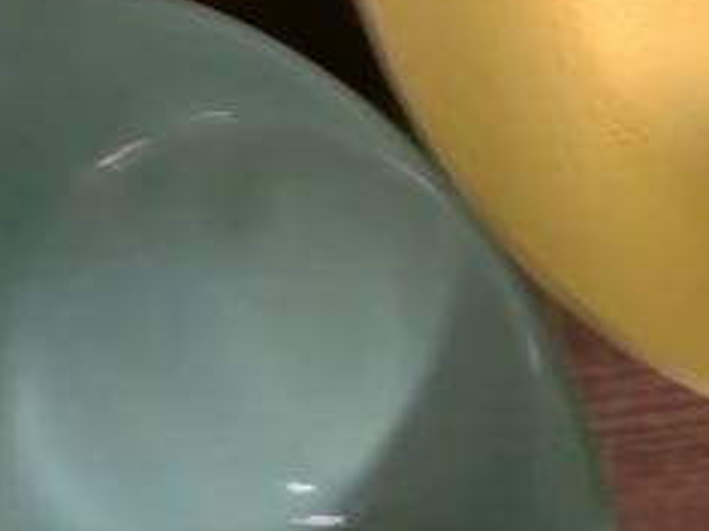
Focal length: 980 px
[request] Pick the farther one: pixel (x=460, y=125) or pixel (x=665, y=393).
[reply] Pixel (x=665, y=393)
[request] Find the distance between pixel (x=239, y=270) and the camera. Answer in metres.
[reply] 0.153 m
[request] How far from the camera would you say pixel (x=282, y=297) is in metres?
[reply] 0.152 m
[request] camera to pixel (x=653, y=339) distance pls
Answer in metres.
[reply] 0.092 m
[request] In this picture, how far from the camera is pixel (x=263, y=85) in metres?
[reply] 0.140 m
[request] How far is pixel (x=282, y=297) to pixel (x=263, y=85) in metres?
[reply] 0.032 m
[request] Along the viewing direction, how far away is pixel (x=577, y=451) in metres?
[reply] 0.137 m
